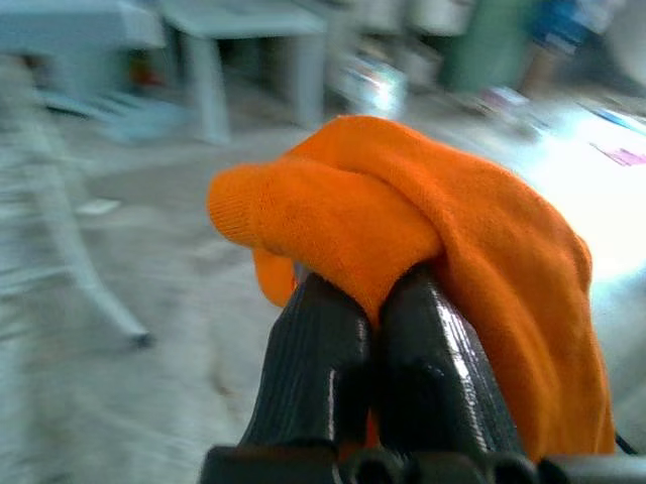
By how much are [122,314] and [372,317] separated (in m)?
1.02

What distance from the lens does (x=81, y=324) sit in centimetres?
93.0

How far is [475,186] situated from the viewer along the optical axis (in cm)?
8.9

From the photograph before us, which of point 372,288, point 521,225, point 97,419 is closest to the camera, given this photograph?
point 372,288

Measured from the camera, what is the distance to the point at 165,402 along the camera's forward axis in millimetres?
827

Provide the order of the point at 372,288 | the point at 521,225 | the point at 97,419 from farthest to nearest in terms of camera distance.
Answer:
1. the point at 97,419
2. the point at 521,225
3. the point at 372,288

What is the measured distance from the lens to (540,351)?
0.09 meters

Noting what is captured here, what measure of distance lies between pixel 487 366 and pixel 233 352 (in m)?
0.91

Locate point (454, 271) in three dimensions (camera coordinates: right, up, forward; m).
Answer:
(0.025, -0.006, 0.076)

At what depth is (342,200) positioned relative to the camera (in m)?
0.07

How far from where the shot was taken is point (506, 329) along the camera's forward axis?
7.6cm

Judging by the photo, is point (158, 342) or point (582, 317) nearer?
point (582, 317)

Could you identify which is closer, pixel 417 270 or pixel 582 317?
pixel 417 270

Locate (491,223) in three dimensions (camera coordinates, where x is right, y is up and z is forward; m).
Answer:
(0.036, 0.003, 0.086)

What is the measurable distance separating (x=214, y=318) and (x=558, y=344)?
0.94m

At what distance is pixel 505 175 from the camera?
9.7 centimetres

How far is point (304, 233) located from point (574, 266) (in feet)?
0.25

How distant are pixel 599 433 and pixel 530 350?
0.05 meters

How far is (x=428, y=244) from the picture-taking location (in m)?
0.07

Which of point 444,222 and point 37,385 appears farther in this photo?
point 37,385

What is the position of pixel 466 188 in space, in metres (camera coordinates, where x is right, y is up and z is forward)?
(0.031, 0.011, 0.088)

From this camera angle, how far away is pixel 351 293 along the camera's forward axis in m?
0.06

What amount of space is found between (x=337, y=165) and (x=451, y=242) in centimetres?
3.4
